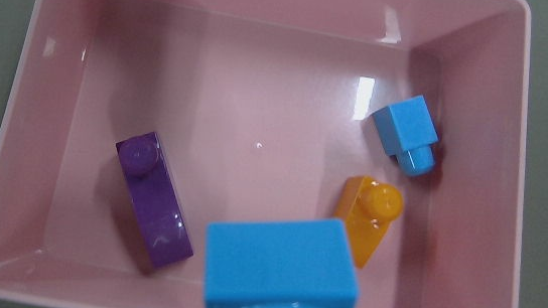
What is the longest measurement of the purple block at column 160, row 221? 0.098 m
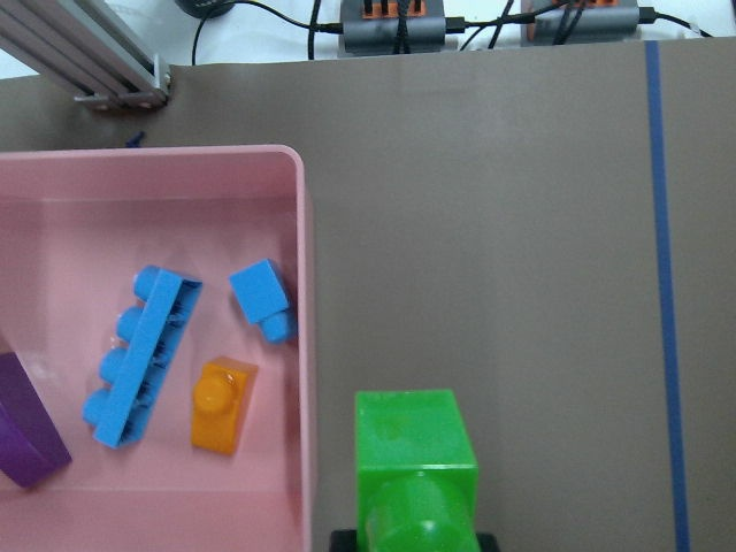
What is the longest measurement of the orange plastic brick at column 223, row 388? 0.064 m
